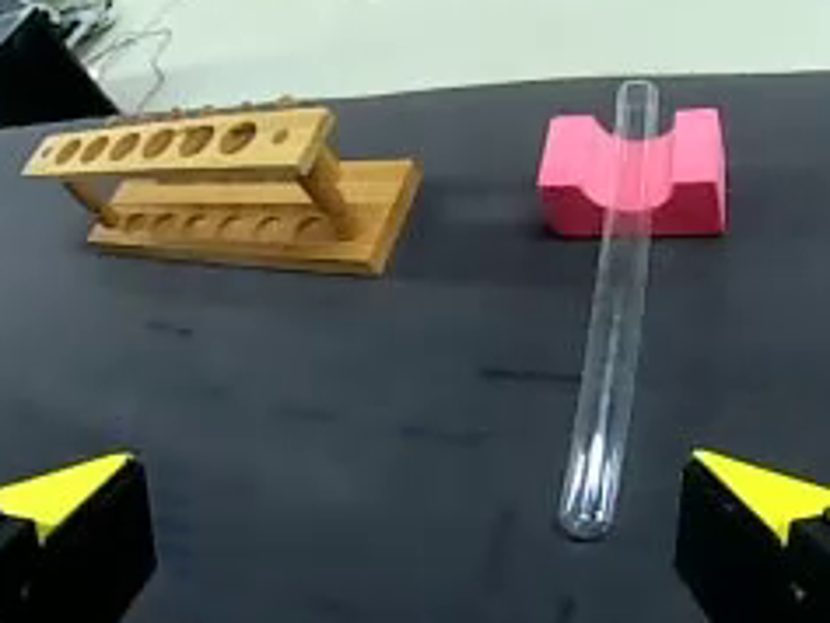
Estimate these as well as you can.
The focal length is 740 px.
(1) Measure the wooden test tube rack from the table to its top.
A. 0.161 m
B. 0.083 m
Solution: B
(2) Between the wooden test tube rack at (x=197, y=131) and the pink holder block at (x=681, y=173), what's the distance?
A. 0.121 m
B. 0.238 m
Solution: B
